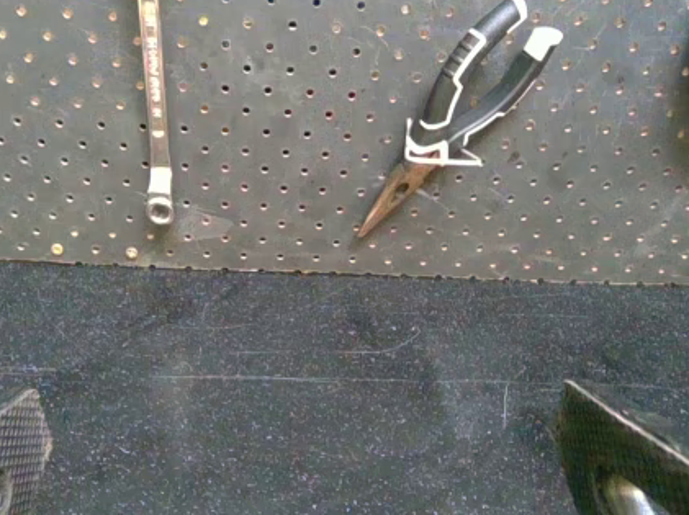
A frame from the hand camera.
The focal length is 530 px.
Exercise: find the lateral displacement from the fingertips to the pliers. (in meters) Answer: right 0.086
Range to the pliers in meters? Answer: 0.330
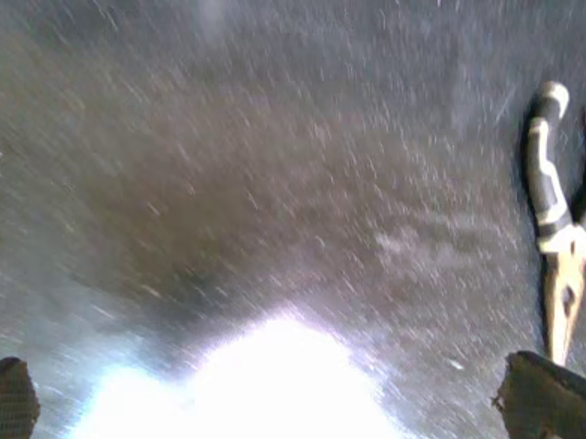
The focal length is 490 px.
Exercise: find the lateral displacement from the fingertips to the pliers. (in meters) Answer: right 0.199
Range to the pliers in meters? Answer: 0.323
